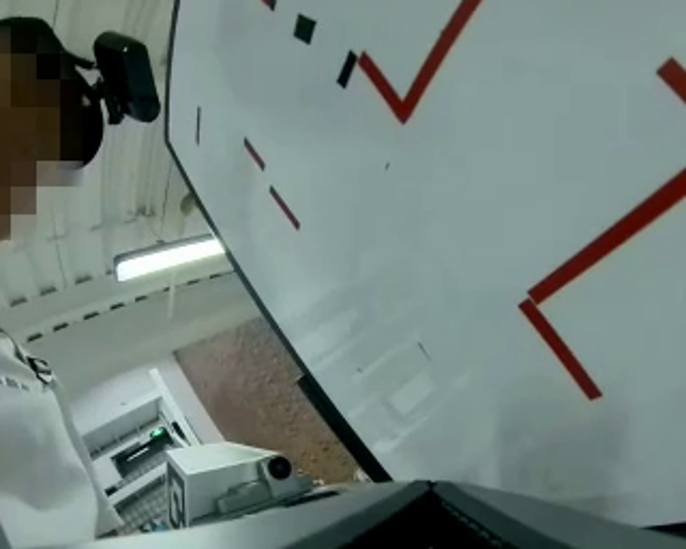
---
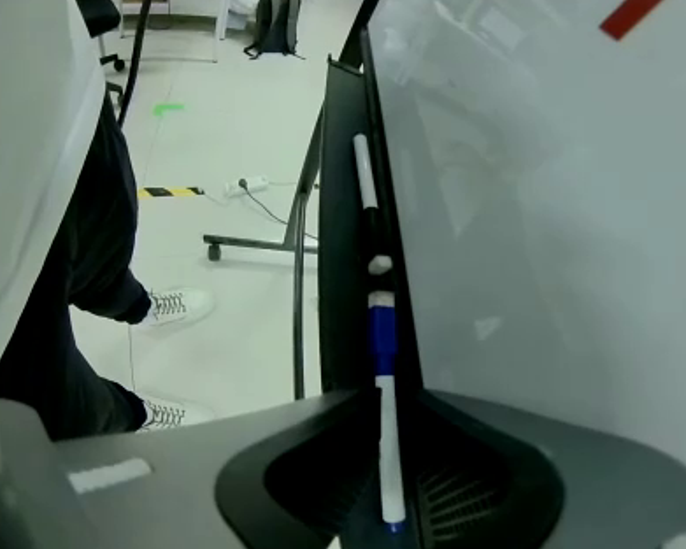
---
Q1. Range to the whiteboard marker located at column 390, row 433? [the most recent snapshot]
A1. ~11.1 centimetres.

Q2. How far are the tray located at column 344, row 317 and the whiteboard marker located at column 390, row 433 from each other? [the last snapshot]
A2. ~6.1 centimetres.

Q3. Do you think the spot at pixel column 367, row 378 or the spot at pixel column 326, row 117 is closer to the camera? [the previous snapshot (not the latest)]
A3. The spot at pixel column 326, row 117.

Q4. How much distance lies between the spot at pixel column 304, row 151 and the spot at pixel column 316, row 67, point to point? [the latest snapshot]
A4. ~78.8 centimetres.

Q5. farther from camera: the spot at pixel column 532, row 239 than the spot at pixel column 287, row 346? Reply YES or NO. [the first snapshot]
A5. NO.

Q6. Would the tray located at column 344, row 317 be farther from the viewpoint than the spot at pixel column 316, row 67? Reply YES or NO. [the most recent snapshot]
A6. NO.

